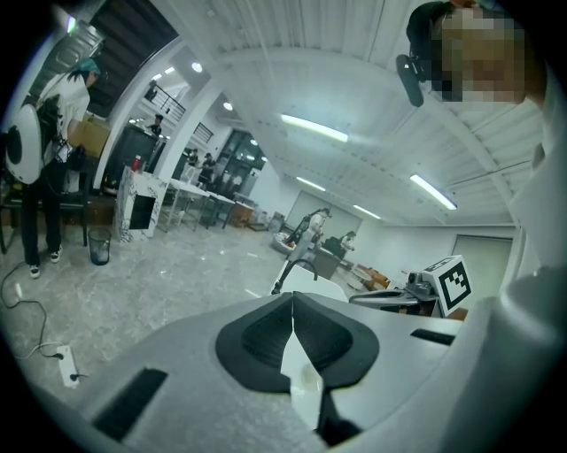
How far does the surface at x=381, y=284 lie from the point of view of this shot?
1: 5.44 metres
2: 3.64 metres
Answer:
2
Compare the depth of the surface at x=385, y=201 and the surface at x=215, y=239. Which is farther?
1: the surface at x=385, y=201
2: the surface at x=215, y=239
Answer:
1
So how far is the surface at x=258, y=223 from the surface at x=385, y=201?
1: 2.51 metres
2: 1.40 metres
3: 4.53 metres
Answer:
3
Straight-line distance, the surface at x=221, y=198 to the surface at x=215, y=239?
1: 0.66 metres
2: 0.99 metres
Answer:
2
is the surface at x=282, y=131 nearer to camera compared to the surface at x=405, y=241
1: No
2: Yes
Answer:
2
